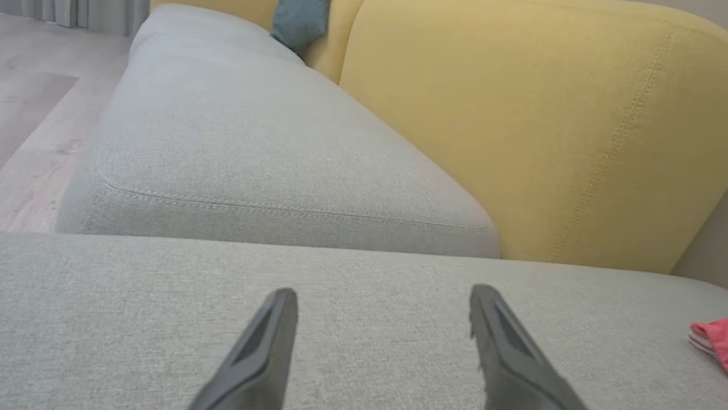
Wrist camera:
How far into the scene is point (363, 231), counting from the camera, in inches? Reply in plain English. Along the camera's viewing axis, point (363, 231) is 21.4 in out.
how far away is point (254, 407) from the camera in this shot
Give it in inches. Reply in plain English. The distance between the lens and point (254, 407) is 2.9 in.
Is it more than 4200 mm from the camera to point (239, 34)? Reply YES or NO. NO
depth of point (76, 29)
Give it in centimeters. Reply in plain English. The distance between the lens and point (76, 29) is 298.8 cm.
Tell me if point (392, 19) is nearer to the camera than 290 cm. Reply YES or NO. YES
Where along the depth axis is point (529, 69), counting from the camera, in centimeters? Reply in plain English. From the viewpoint of this photo, point (529, 69) is 71.4 cm away.
